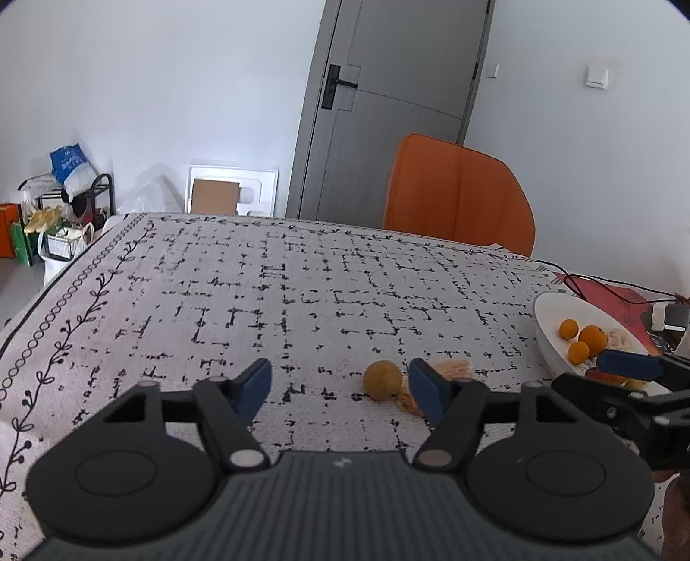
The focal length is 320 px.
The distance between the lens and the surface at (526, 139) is 43.1 in.
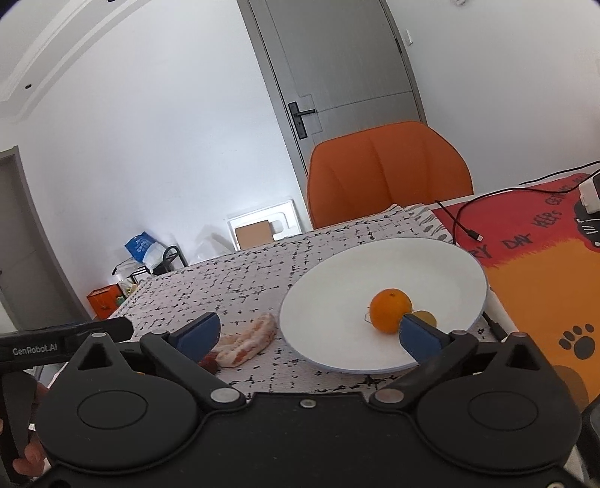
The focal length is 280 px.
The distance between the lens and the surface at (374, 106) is 59.0 in.
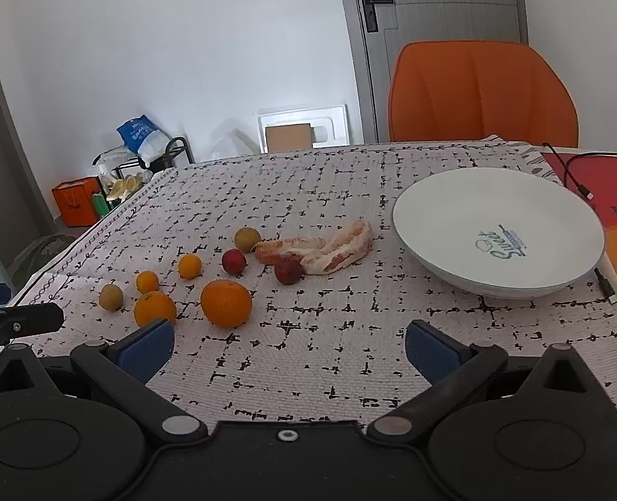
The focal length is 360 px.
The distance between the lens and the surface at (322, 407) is 8.5 in.
